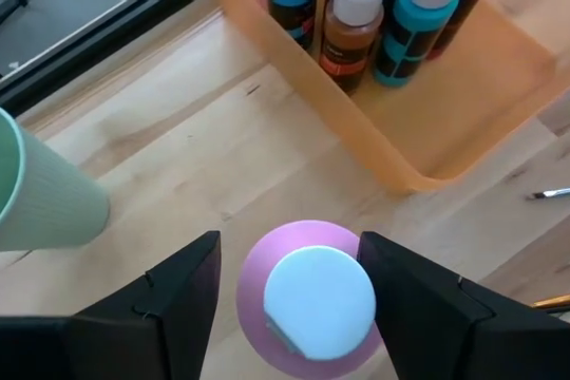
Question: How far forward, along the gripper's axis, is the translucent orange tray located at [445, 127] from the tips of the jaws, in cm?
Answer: 15.4 cm

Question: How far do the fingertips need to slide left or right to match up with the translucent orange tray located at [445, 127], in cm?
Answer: 12.7 cm right

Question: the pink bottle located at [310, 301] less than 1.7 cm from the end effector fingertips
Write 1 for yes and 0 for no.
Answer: 0

